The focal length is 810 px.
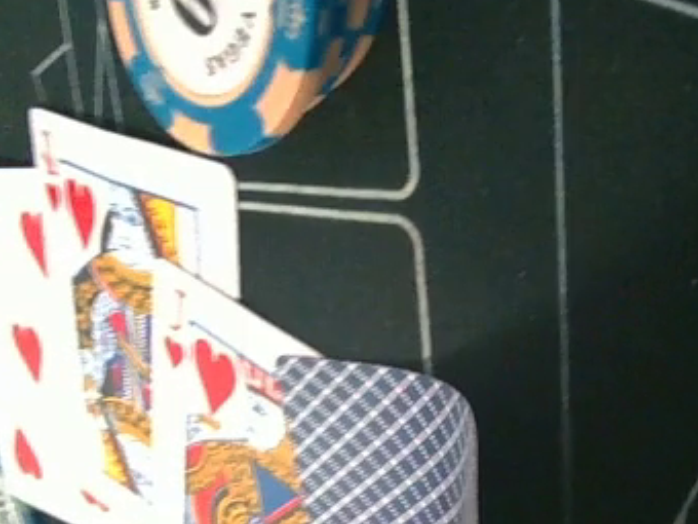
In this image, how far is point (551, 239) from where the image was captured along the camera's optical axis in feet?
0.279

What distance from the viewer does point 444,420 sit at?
0.330ft

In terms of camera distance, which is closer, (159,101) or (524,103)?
(524,103)

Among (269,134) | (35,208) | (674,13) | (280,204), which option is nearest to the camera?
(674,13)

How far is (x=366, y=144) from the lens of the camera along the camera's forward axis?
4.00 inches

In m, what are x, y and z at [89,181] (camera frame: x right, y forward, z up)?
(-0.046, 0.152, 0.014)

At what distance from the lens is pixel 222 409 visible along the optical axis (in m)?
0.138

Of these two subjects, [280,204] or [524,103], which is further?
[280,204]

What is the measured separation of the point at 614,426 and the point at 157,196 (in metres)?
0.085

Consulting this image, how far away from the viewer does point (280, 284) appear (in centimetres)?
12.1

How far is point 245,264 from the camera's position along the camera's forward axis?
126mm

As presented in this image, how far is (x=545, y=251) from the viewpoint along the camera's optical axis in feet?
0.281

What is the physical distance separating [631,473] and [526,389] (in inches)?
0.60

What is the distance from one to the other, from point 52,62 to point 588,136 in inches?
4.34

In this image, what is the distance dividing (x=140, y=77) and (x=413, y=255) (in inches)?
1.68

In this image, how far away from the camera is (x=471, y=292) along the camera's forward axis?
9.5 centimetres

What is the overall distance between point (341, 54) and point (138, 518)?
0.394ft

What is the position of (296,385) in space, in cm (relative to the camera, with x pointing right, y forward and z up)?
(-0.8, 12.1, -1.8)

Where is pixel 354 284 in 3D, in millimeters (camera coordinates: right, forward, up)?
(1, 109, -3)

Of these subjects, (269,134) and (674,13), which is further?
(269,134)

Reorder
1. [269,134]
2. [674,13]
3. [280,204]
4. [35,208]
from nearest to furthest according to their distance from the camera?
[674,13] → [269,134] → [280,204] → [35,208]

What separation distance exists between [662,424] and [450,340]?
2.8cm

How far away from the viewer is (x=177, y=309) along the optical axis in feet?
0.461
